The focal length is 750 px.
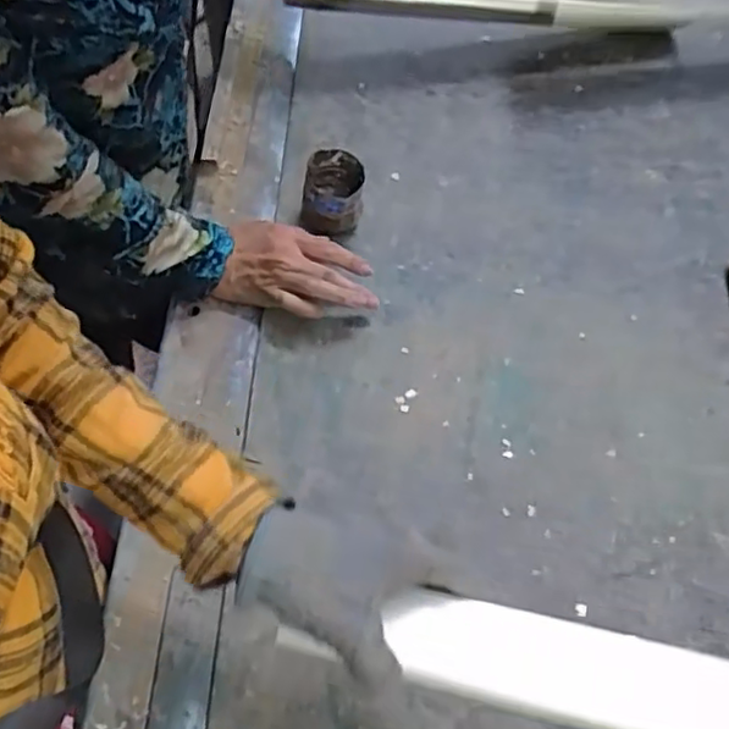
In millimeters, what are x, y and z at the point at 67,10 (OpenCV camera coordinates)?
(-175, -208, 426)

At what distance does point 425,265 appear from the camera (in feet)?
2.31

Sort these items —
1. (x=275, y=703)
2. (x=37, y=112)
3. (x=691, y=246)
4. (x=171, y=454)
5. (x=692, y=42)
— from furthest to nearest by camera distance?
(x=692, y=42), (x=691, y=246), (x=275, y=703), (x=37, y=112), (x=171, y=454)

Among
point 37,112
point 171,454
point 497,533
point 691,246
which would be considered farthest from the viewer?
point 691,246

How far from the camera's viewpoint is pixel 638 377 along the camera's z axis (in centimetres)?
66.2

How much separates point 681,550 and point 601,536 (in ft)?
0.19

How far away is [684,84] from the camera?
2.871ft

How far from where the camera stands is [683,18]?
2.895 feet

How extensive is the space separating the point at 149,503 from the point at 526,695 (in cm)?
21.5

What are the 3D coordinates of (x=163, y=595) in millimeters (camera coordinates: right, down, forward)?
(-149, 168, 537)

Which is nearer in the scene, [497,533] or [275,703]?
[275,703]

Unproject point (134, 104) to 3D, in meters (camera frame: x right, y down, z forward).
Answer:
(-0.175, -0.196, 0.551)

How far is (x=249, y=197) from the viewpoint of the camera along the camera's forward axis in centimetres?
74.7

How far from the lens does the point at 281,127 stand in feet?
2.62

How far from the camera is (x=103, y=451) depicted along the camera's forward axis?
0.37 meters

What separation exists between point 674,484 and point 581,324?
15.6 centimetres

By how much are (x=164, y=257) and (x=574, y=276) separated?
1.221 feet

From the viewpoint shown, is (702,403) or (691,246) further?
(691,246)

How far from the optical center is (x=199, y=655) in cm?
51.3

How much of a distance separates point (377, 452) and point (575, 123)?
17.31 inches

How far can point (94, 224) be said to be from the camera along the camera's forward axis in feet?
1.73

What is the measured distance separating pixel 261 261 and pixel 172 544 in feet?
1.03
